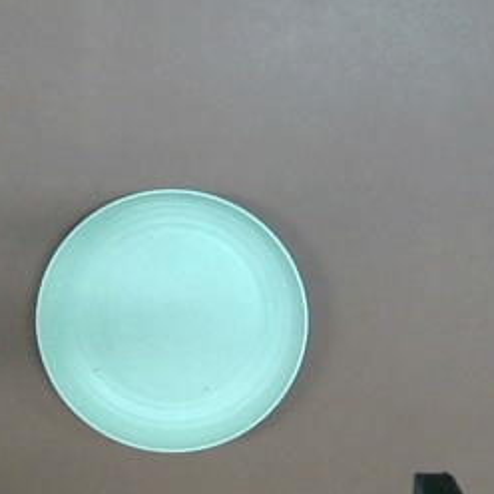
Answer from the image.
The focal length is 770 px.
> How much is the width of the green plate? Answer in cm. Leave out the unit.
22.6
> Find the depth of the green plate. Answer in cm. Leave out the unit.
65.2
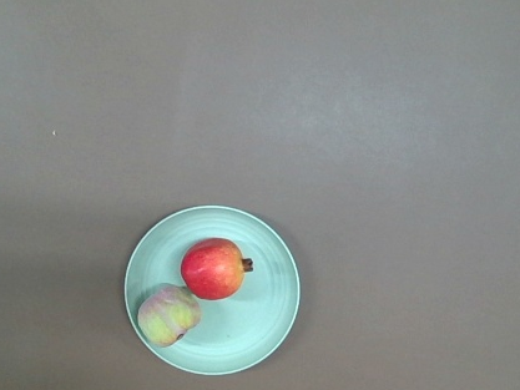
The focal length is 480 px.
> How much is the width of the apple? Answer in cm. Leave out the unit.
7.4
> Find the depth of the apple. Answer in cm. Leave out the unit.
55.1
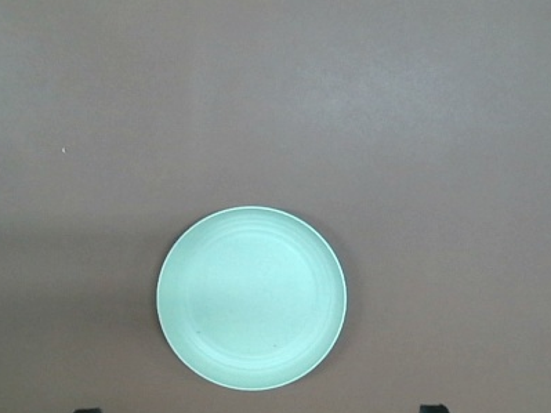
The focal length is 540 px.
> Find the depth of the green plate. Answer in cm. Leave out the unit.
64.7
